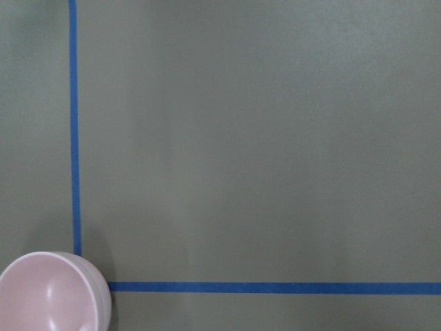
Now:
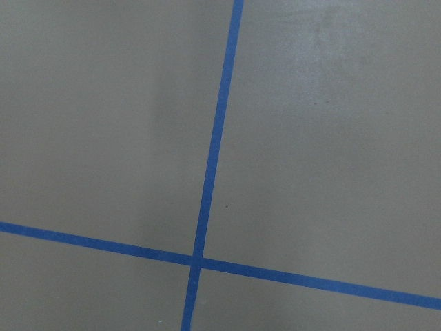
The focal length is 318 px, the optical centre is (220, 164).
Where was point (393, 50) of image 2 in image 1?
out of view
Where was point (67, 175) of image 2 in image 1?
[288, 222]
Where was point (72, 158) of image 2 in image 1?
[289, 203]
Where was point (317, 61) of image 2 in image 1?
out of view
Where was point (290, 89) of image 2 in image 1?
out of view
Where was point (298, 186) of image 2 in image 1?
out of view
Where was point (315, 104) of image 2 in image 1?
out of view
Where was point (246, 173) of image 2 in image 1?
out of view
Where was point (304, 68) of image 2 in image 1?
out of view
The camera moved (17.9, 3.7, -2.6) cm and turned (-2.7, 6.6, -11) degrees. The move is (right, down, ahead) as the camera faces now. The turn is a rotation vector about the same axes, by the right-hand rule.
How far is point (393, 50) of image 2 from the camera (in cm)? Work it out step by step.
Same point in image 1: out of view, so can't triangulate
Estimated depth: about 30.4 cm
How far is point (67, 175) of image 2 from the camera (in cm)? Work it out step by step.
Same point in image 1: (288, 222)
Lens distortion: small
With the camera's turn undone = (288, 222) rotated by (2.7, -6.6, 11) degrees = (240, 214)
Shift in x = 240 - 67 = 173 px
Pixels from centre = 240 - 220 = 20 px
Depth = (focal length * move right - pixels from centre * move ahead) / shift = (318 * 17.9 - 20 * (-2.6)) / 173 = (5692.2 - (-52)) / 173 = 5744.2 / 173 = 33.2 cm
